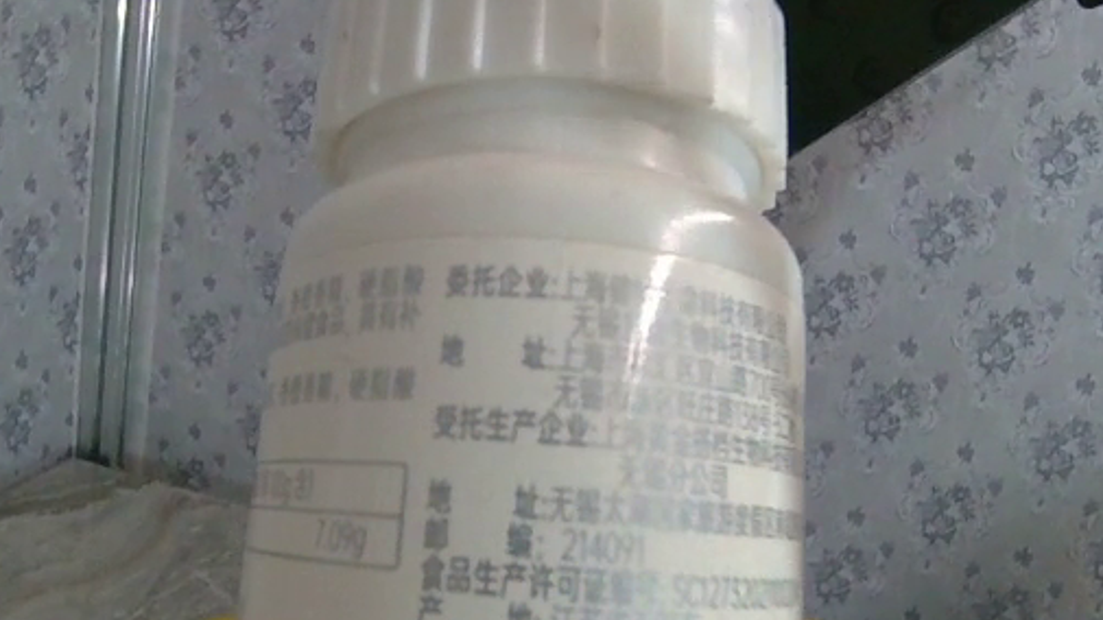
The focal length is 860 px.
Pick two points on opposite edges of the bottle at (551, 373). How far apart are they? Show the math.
Actual span: about 3.9 cm
Endpoints: (269, 371), (801, 375)
Apparent span = sqrt((801 - 269)^2 + (375 - 371)^2) = 532 px
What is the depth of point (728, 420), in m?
0.056
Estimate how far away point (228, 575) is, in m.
0.550
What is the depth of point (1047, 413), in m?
0.580
